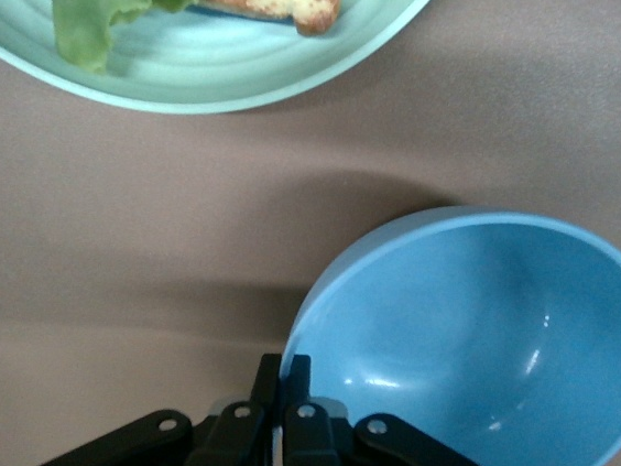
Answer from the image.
What is the direct line distance between the surface at (54,196) and the plate at pixel (230,87)?
About 0.093 m.
What is the direct line distance between the surface at (272,284) and the surface at (96,318)?
About 0.085 m.
What is the direct line distance between the surface at (307,23) and the surface at (379,356)?
About 0.141 m.
What is the direct line distance between the surface at (400,181) and the surface at (392,207)?
About 0.012 m.
